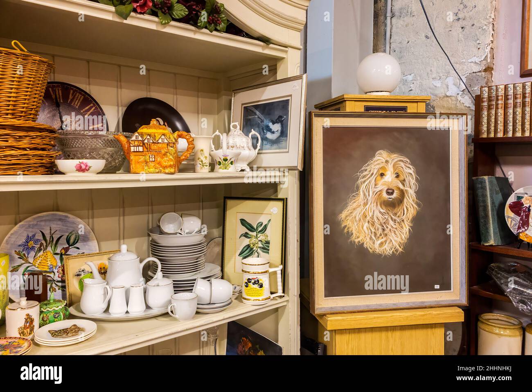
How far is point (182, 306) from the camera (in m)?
1.226
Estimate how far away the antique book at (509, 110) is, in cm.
159.7
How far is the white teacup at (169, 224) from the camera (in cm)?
141.0
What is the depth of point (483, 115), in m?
1.669
